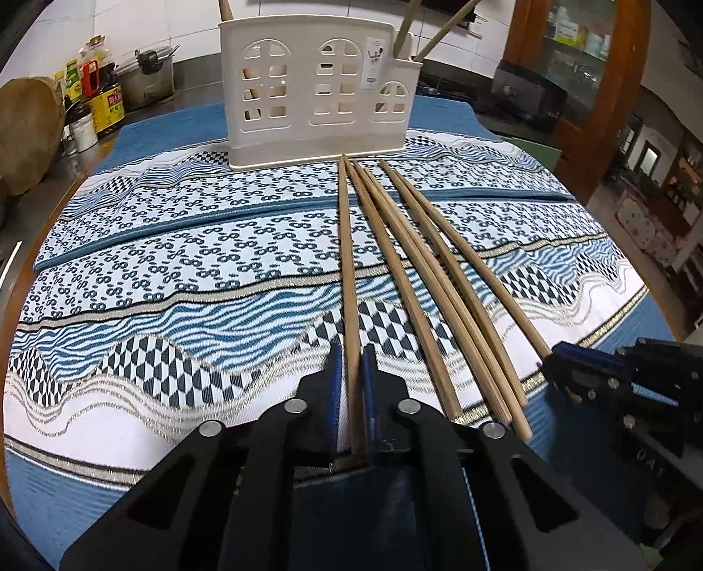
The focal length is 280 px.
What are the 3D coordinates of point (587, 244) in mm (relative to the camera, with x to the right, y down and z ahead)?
(273, -47, 231)

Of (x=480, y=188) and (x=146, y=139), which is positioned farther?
(x=146, y=139)

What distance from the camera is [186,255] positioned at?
15.8 centimetres

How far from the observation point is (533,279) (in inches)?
7.02

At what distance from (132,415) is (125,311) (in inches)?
2.63

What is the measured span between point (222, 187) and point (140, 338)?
14.2cm

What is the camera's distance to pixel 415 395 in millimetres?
121

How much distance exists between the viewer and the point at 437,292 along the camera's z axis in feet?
0.51

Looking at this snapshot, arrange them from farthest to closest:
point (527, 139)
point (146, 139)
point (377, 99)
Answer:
1. point (527, 139)
2. point (146, 139)
3. point (377, 99)

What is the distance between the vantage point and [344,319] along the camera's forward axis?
143mm

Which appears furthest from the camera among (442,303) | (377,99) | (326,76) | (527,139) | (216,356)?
(527,139)

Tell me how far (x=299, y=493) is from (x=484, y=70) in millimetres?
1609

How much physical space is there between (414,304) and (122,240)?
21.9cm

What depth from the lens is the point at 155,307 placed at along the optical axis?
0.435 feet

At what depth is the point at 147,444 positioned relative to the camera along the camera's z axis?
86 mm

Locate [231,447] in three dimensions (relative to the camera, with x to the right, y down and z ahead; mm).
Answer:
(-35, 47, 65)

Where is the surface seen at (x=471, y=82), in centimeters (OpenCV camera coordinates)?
(58.2, -98.8, 98.0)

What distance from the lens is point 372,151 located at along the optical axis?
0.868 ft

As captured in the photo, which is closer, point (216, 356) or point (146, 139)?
point (216, 356)

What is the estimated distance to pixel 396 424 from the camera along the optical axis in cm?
7.6

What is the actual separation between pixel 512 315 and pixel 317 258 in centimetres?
13.1

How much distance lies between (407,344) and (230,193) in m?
0.17

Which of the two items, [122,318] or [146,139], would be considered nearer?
[122,318]
